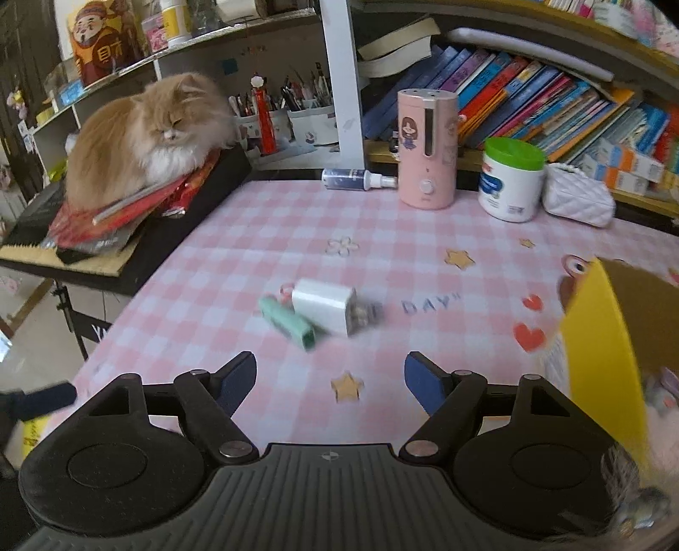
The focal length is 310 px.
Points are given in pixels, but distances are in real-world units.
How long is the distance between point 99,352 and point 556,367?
0.475m

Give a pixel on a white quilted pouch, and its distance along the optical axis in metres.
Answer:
[579,199], 0.355 metres

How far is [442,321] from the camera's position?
0.295 meters

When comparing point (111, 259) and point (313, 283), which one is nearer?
point (313, 283)

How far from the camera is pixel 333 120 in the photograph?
24.94 inches

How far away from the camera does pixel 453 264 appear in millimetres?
352

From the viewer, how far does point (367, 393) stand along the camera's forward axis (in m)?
0.250

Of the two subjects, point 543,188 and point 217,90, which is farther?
point 217,90

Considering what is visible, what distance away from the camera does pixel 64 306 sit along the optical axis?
3.093 feet

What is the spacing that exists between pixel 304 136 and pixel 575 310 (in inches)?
26.02

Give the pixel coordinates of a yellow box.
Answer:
[603, 352]

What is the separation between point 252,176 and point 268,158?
7.0cm

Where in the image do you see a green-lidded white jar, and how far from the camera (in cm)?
(512, 185), 36.4 cm

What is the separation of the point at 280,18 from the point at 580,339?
626 millimetres

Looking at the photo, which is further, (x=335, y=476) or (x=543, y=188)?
(x=543, y=188)

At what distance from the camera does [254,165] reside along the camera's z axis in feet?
2.111

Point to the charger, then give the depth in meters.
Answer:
(328, 305), 0.273 meters

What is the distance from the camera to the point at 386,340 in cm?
28.7

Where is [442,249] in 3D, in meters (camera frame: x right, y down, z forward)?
(0.144, -0.041, 0.375)

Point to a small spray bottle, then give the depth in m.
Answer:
(357, 179), 0.491 m

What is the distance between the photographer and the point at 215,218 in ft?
1.653

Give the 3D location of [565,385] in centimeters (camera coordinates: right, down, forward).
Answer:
(17.5, 7.6, 17.5)

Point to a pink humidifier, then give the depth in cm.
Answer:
[427, 148], 37.9 cm
